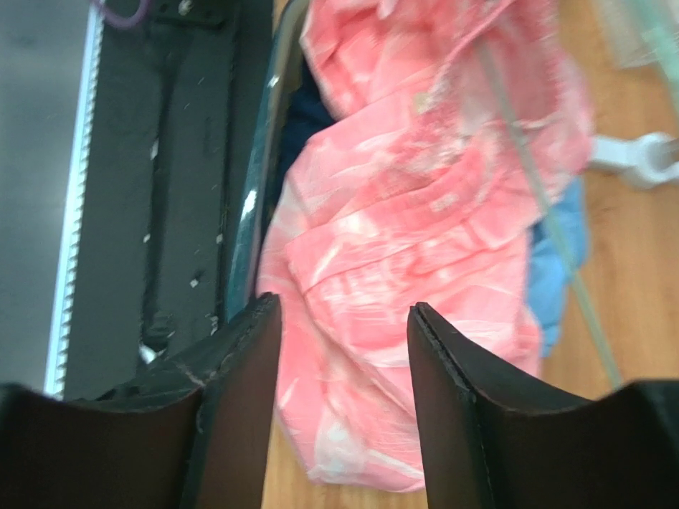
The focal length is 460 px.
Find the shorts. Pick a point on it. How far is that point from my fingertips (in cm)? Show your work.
Where the fingertips would meet: at (346, 309), depth ~ 14.9 cm
Shorts: at (412, 193), depth ~ 29.4 cm
Forward = object depth - fingertip depth = 29.4 - 14.9 = 14.5 cm
Right of the fingertips ~ 4.2 cm
Down from the fingertips ~ -5.7 cm
Distance = sqrt(forward**2 + right**2 + down**2) = sqrt(14.5**2 + 4.2**2 + (-5.7)**2) = 16.1 cm
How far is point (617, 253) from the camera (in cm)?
50.0
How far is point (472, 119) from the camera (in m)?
0.281
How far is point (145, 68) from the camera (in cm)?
41.8
